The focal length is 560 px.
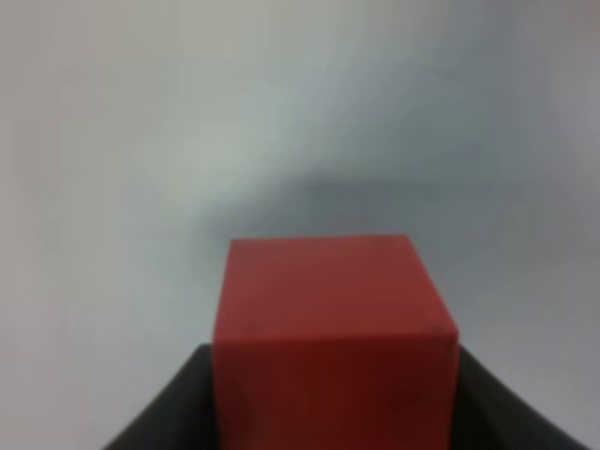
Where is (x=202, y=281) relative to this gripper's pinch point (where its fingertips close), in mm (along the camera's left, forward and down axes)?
(34, 57, -14)

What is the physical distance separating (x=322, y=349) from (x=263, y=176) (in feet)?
0.26

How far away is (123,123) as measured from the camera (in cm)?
16.8

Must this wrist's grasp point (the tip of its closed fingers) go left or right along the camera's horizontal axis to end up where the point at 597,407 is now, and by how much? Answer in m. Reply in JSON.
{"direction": "right", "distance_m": 0.042}

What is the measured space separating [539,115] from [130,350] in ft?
0.47

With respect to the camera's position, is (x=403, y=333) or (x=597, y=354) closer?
(x=403, y=333)

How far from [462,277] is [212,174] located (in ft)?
0.27

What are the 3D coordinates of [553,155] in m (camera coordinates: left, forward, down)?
(-0.072, 0.161, -0.021)

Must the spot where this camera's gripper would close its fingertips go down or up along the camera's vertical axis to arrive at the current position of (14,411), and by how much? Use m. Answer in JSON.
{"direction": "down", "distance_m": 0.030}

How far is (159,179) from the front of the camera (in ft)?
0.56

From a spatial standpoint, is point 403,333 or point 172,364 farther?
point 172,364

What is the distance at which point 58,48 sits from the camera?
165 millimetres

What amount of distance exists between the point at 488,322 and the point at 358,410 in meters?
0.09

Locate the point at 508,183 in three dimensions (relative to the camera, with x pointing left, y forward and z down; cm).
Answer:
(-6.0, 16.3, -1.3)

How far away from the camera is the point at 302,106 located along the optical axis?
0.16m

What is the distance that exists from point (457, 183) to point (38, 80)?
0.413 ft

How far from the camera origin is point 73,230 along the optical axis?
17.6 cm

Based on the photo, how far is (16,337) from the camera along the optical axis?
0.18m

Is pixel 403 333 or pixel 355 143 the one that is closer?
pixel 403 333

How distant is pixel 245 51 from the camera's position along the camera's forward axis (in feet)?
0.53

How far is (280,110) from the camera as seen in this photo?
164 millimetres

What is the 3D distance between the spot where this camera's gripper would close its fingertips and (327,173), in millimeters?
66

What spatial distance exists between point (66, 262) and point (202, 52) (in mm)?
78

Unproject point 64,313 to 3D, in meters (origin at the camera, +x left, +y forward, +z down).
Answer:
(0.075, 0.182, 0.027)

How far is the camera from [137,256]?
0.578 ft
